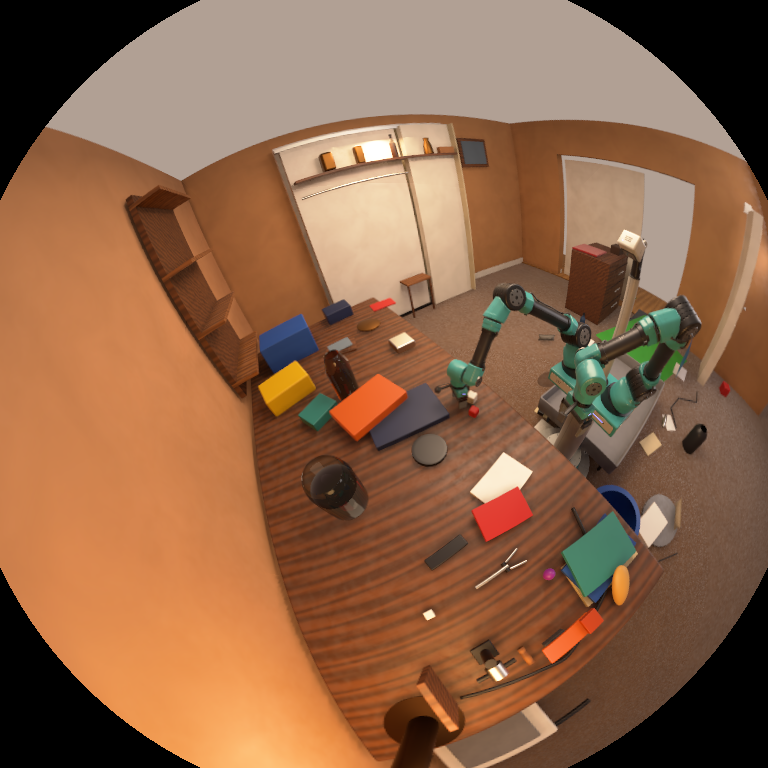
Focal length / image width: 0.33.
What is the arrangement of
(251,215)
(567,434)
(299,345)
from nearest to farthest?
(567,434)
(299,345)
(251,215)

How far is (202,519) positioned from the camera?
623mm

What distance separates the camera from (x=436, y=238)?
2836 mm

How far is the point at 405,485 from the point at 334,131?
3358 millimetres

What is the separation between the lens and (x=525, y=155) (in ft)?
8.19

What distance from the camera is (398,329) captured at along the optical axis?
176.7cm

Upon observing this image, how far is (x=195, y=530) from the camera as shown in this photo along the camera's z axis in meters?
0.56

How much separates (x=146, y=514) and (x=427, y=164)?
11.752 feet

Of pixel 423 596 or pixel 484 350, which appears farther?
pixel 484 350

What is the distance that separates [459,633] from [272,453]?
46.38 inches

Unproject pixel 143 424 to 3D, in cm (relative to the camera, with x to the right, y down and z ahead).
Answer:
(-76.2, 12.8, 55.2)

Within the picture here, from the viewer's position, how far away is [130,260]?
2.111 ft

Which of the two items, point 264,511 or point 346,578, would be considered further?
point 264,511

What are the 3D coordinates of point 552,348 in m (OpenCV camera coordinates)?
(1.815, -0.382, 2.336)

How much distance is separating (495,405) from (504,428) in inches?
5.35

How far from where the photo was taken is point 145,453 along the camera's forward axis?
20.11 inches

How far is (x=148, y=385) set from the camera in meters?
0.65

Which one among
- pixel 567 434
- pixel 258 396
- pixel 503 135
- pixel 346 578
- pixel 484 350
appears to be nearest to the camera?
pixel 346 578

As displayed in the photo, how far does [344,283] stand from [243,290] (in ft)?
3.91

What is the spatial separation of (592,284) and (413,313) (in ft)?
7.77

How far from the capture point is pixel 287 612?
2.226ft

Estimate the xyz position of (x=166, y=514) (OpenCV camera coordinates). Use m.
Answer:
(-0.621, 0.372, 0.476)

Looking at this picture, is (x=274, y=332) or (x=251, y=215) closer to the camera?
(x=274, y=332)
